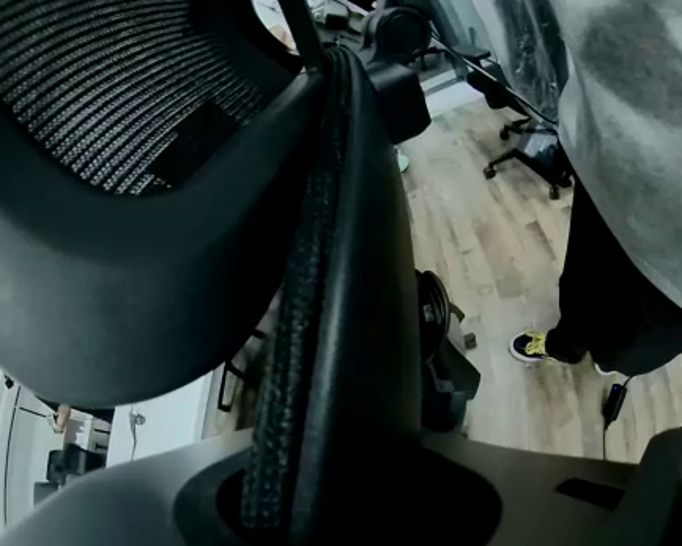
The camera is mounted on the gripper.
* **the spot at pixel <530, 269> vs the spot at pixel <427, 142> nearer:** spot at pixel <530, 269>
* **distance from camera to the spot at pixel <534, 386> (m):** 0.68
* **the spot at pixel <534, 386> → the spot at pixel <433, 221> length (m):** 0.97
* **range to the spot at pixel <422, 216> (m):** 1.38
* **measured depth of the spot at pixel <433, 221> (m):** 1.32
* **depth at the spot at pixel <506, 436> (m):** 0.64
